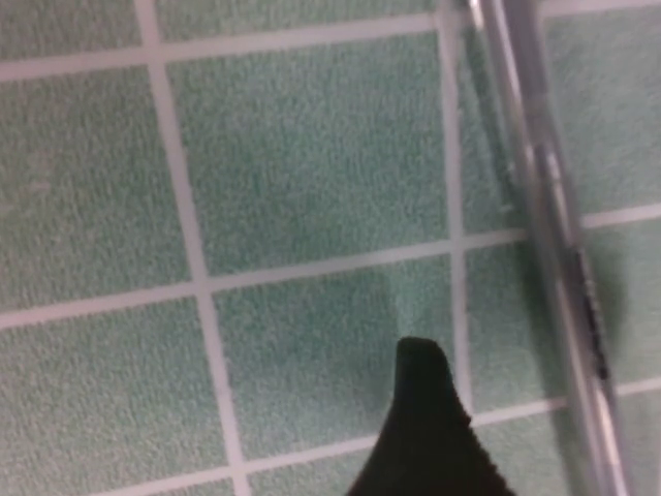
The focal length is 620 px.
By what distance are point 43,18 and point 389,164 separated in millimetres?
56

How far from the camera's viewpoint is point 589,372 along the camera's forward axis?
119 millimetres

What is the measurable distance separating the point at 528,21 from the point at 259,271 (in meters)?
0.06

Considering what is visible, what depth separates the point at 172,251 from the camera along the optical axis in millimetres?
103

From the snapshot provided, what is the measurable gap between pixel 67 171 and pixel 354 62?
48mm

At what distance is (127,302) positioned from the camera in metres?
0.10

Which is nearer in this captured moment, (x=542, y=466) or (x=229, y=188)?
(x=229, y=188)

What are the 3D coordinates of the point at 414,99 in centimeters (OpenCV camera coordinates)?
(1.5, -2.6, 10.2)

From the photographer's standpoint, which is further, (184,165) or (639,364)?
(639,364)

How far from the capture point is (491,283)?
11.5cm

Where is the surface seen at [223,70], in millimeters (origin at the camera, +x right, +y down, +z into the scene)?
(-15, -28, 96)

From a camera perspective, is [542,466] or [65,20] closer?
[65,20]

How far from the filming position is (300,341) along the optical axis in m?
0.11

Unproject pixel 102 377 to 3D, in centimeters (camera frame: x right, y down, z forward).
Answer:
(-3.8, 2.1, 10.8)

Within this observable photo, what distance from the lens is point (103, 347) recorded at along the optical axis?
0.11m

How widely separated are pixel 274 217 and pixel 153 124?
0.02m

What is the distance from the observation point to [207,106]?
97 millimetres

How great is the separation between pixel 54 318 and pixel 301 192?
0.04 m

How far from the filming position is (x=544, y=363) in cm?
12.2

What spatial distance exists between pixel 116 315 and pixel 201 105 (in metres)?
0.04

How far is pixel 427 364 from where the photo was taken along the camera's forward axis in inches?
3.95
